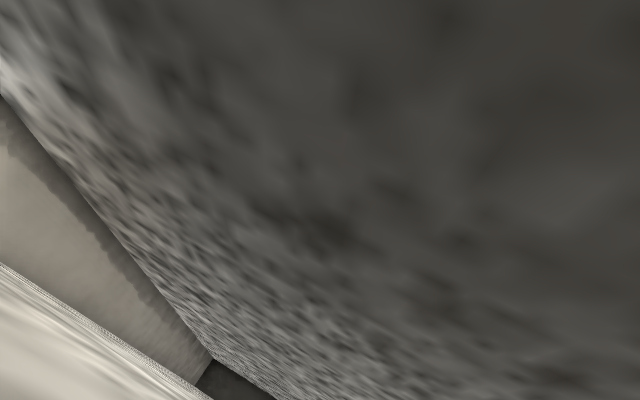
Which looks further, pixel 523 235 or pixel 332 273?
pixel 332 273

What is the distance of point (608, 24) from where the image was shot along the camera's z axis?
0.08 m

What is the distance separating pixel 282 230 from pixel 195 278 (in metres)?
0.32

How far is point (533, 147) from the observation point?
114 mm

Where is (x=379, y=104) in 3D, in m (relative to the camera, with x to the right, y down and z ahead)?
(0.024, -0.038, 0.131)

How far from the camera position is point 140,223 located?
43.2 centimetres

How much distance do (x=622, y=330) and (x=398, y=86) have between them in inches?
6.15

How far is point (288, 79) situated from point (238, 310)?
45.1cm

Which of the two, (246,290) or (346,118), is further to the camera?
(246,290)

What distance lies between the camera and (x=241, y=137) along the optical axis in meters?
0.19

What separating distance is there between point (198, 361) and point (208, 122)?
4.261ft

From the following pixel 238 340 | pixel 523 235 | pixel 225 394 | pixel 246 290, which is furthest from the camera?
pixel 225 394

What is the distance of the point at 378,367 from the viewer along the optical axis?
377mm

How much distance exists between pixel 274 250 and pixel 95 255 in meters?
0.43

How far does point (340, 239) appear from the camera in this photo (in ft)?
0.72

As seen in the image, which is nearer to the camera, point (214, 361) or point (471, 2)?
point (471, 2)

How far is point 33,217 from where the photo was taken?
1.398ft

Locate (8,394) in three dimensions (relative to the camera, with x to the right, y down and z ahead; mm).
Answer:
(-31, 20, 33)

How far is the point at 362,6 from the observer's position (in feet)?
0.35

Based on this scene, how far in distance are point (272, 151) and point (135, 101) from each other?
0.11 m

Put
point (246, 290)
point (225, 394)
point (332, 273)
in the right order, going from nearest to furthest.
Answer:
point (332, 273) → point (246, 290) → point (225, 394)

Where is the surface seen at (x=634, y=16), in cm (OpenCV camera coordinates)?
(7.6, -4.4, 8.0)

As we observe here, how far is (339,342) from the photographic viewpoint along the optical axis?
381mm
